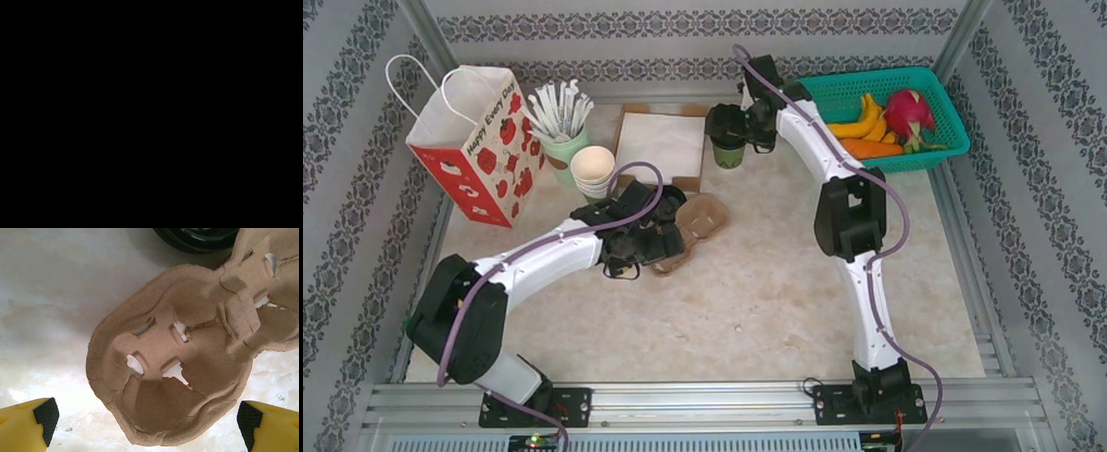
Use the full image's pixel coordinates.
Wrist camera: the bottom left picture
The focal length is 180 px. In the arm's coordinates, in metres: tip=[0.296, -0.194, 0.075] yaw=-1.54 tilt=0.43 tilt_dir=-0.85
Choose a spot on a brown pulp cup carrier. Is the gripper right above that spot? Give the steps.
Brown pulp cup carrier: pixel (177, 368)
Where the gripper would land: (127, 377)
Error right in the picture ~ 0.049 m
Error up in the picture ~ -0.004 m
Picture right, in the arm's axes = (cos(yaw), sin(yaw)) = (cos(-1.54), sin(-1.54)) = (0.031, -1.000)
Picture up, in the arm's axes = (-sin(yaw), cos(yaw)) = (1.000, 0.031)
Move = error right * picture right + error up * picture up = 0.049 * (0.031, -1.000) + (-0.004) * (1.000, 0.031) = (-0.002, -0.049) m
Target = tip + move = (0.296, -0.194) + (-0.002, -0.049) = (0.294, -0.243) m
Length of the move = sqrt((-0.002)**2 + (-0.049)**2) = 0.049 m
Lined up (within 0.02 m)? 0.049 >= 0.02, so no
